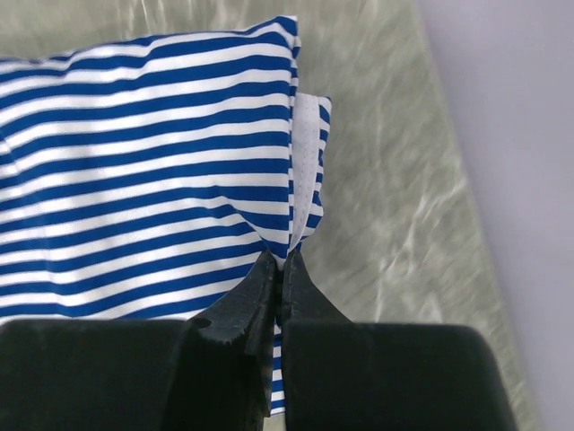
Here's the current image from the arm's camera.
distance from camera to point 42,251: 16.4 cm
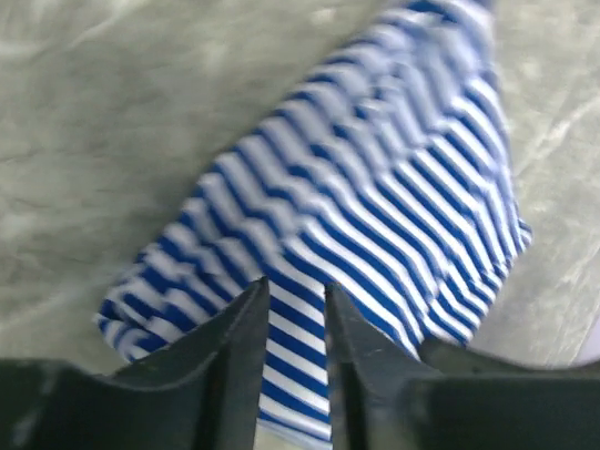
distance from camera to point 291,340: 17.8 cm
